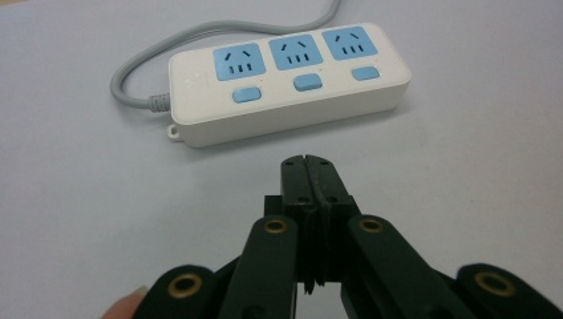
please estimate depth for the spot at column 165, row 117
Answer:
About 0.219 metres
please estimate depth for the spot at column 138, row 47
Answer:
About 0.261 metres
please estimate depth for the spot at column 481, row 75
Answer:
About 0.246 metres
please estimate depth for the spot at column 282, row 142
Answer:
About 0.208 metres
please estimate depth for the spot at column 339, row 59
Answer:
About 0.208 metres
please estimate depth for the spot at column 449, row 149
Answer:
About 0.207 metres
